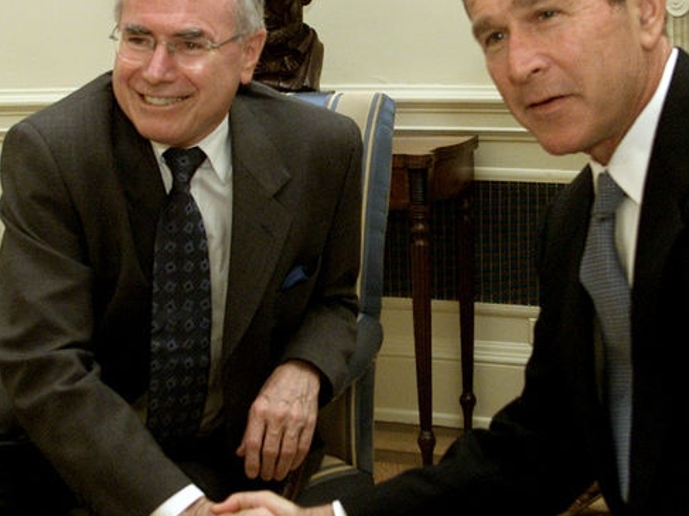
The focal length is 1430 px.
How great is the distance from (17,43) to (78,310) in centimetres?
243

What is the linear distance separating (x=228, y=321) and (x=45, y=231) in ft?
1.09

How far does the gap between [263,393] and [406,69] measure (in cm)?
199

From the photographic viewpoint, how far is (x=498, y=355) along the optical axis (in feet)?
14.2

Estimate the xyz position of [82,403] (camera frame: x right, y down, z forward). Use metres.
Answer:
(-0.40, 0.22, 2.23)

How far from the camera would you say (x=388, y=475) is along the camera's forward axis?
3999 millimetres

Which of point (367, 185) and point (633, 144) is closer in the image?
point (633, 144)

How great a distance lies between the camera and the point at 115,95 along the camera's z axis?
2.48 metres

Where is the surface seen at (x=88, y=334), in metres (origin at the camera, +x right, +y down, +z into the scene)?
(-0.41, 0.12, 2.34)

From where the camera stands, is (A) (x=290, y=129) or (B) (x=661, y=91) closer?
(B) (x=661, y=91)

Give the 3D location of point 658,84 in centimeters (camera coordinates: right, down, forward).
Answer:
(39, -22, 178)

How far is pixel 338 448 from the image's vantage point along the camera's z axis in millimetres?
2734

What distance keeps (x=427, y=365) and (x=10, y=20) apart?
1.75 meters

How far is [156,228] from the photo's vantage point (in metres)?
2.42

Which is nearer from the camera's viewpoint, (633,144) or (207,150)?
(633,144)

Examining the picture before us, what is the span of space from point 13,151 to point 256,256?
0.44 m

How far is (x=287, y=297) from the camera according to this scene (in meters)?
2.51

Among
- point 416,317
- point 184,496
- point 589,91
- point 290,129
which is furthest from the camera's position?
point 416,317

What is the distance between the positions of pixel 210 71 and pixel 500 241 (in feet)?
6.47

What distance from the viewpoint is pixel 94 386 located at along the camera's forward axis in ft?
7.38

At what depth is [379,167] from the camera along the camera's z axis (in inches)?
111

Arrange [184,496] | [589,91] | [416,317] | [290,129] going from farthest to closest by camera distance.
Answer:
[416,317] → [290,129] → [184,496] → [589,91]

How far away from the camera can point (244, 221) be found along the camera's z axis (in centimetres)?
243
